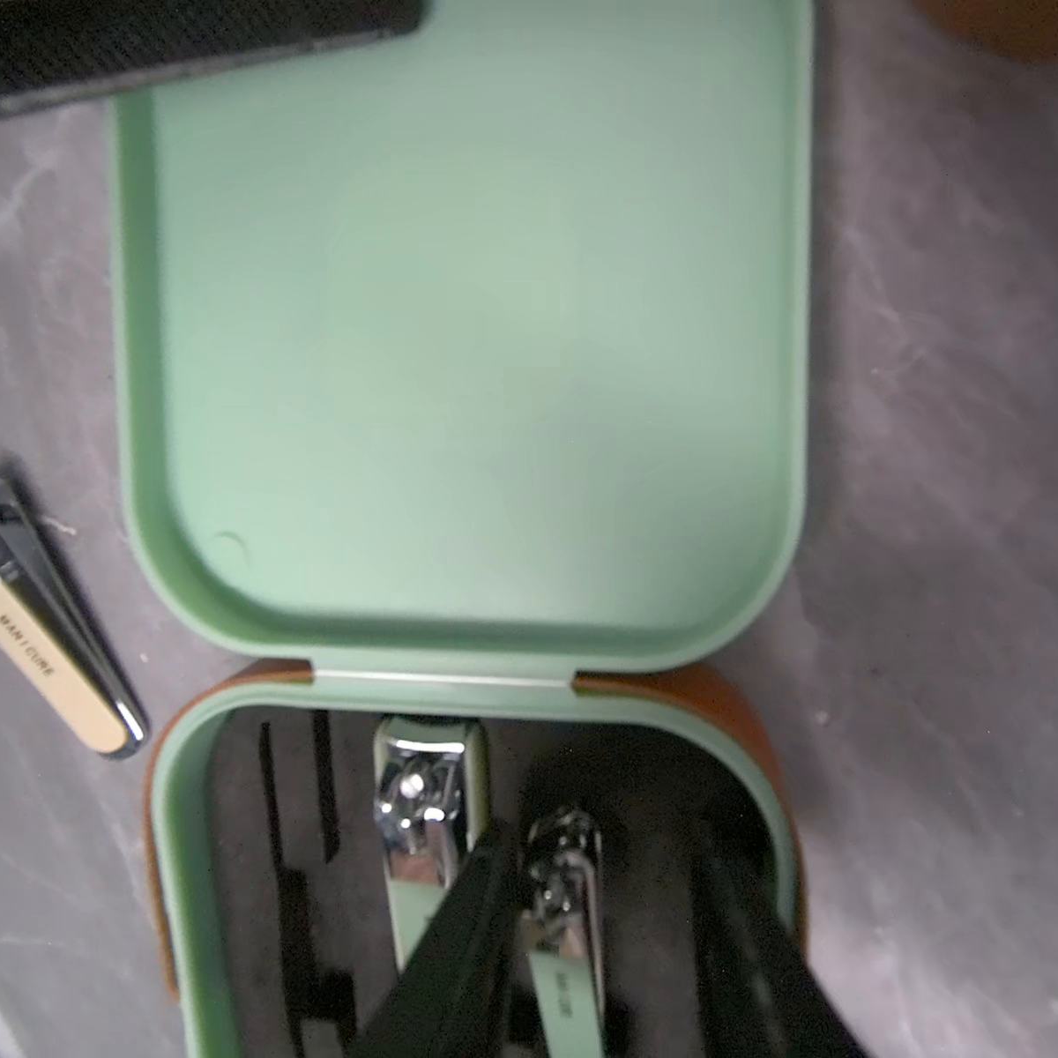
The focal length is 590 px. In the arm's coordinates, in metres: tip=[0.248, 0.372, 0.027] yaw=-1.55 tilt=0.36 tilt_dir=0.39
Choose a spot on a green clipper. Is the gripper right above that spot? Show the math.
Green clipper: pixel (566, 972)
Where the gripper would land: (576, 837)
Offset right in the image ~ -0.001 m
Offset up in the image ~ -0.024 m
Image right, in the arm's axes = (cos(yaw), sin(yaw)) = (cos(-1.55), sin(-1.55)) = (0.021, -1.000)
Image up, in the arm's axes = (-sin(yaw), cos(yaw)) = (1.000, 0.021)
Move = offset right * image right + offset up * image up = -0.001 * (0.021, -1.000) + (-0.024) * (1.000, 0.021) = (-0.024, 0.000) m
New position = tip + move = (0.248, 0.372) + (-0.024, 0.000) = (0.224, 0.372) m
Length of the move = sqrt((-0.024)**2 + 0.000**2) = 0.024 m
Lined up (within 0.02 m)? 0.024 >= 0.02, so no
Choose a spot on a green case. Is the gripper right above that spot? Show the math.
Green case: pixel (465, 319)
Where the gripper would land: (576, 837)
Offset right in the image ~ -0.018 m
Offset up in the image ~ 0.080 m
Image right, in the arm's axes = (cos(yaw), sin(yaw)) = (cos(-1.55), sin(-1.55)) = (0.021, -1.000)
Image up, in the arm's axes = (-sin(yaw), cos(yaw)) = (1.000, 0.021)
Move = offset right * image right + offset up * image up = -0.018 * (0.021, -1.000) + 0.080 * (1.000, 0.021) = (0.080, 0.020) m
New position = tip + move = (0.248, 0.372) + (0.080, 0.020) = (0.328, 0.392) m
Length of the move = sqrt(0.080**2 + 0.020**2) = 0.082 m
Lined up (within 0.02 m)? 0.082 >= 0.02, so no
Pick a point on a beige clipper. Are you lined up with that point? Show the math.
Beige clipper: pixel (24, 645)
Where the gripper would land: (576, 837)
Offset right in the image ~ -0.107 m
Offset up in the image ~ 0.025 m
Image right, in the arm's axes = (cos(yaw), sin(yaw)) = (cos(-1.55), sin(-1.55)) = (0.021, -1.000)
Image up, in the arm's axes = (-sin(yaw), cos(yaw)) = (1.000, 0.021)
Move = offset right * image right + offset up * image up = -0.107 * (0.021, -1.000) + 0.025 * (1.000, 0.021) = (0.023, 0.108) m
New position = tip + move = (0.248, 0.372) + (0.023, 0.108) = (0.271, 0.480) m
Length of the move = sqrt(0.023**2 + 0.108**2) = 0.110 m
Lined up (within 0.02 m)? 0.110 >= 0.02, so no
